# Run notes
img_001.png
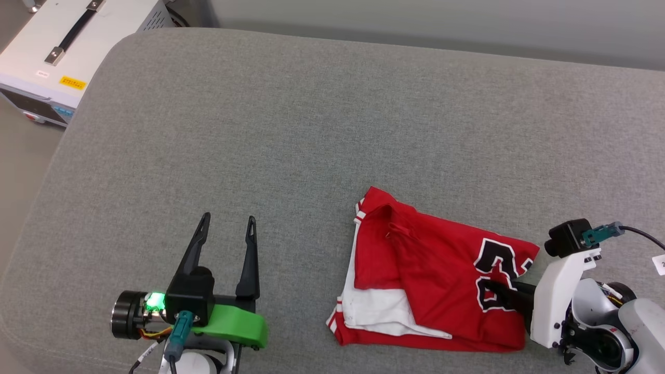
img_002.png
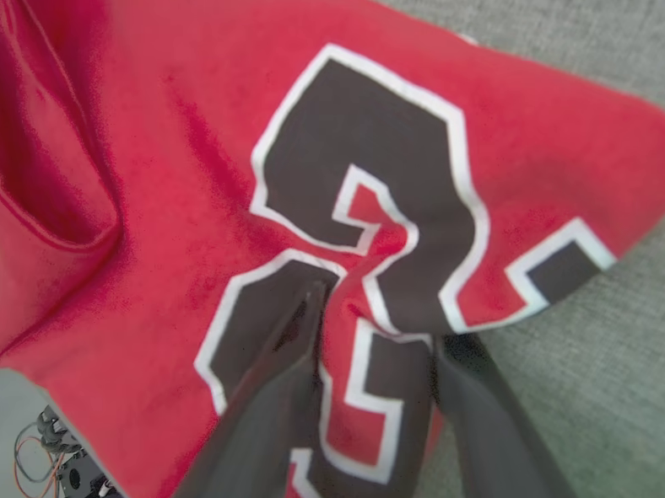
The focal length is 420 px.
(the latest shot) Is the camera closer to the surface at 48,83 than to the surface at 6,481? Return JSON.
{"result": true}

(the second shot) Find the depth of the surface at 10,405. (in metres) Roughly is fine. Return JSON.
{"result_m": 1.01}

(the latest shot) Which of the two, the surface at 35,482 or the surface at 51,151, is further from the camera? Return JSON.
{"result": "surface at 35,482"}

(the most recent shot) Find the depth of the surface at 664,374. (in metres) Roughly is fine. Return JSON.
{"result_m": 0.07}

